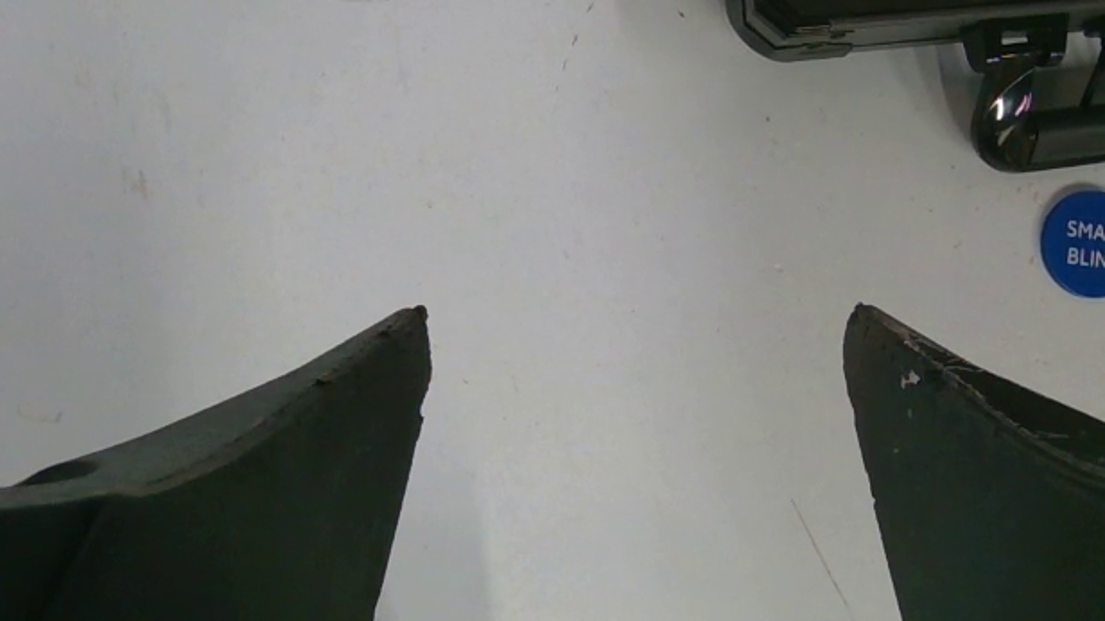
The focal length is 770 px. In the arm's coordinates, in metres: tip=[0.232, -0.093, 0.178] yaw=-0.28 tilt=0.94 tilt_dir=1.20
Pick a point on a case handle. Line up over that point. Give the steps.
Case handle: pixel (1030, 140)
Going straight down, the gripper lands at: (587, 299)
Error right in the picture ≈ 0.183 m
Error up in the picture ≈ 0.064 m
Picture right, in the arm's axes = (cos(yaw), sin(yaw)) = (cos(-0.28), sin(-0.28)) = (0.961, -0.276)
Picture up, in the arm's axes = (-sin(yaw), cos(yaw)) = (0.276, 0.961)
Move = error right * picture right + error up * picture up = 0.183 * (0.961, -0.276) + 0.064 * (0.276, 0.961) = (0.194, 0.011) m
New position = tip + move = (0.232, -0.093) + (0.194, 0.011) = (0.426, -0.082) m
Distance to move = sqrt(0.194^2 + 0.011^2) = 0.194 m
Lined up before moving (within 0.02 m)? 0.194 >= 0.02, so no
